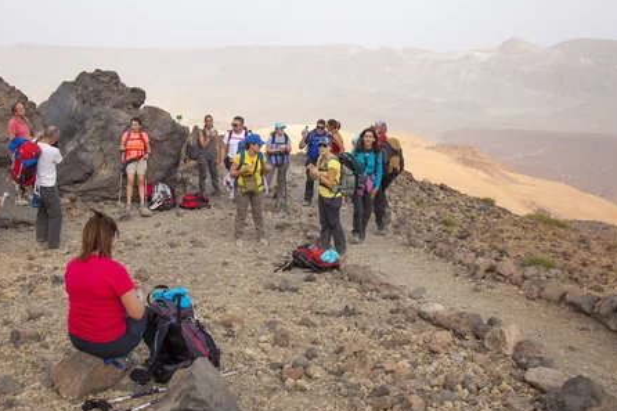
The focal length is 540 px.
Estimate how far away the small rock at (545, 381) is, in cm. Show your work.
Edge pixels: (523, 378), (567, 378)
True size ≈ 38.6 cm
Size in the image = 567 - 523 = 44 px
Depth = focal length × true size / size in the image = 540 × 38.6 / 44 = 473.7 cm
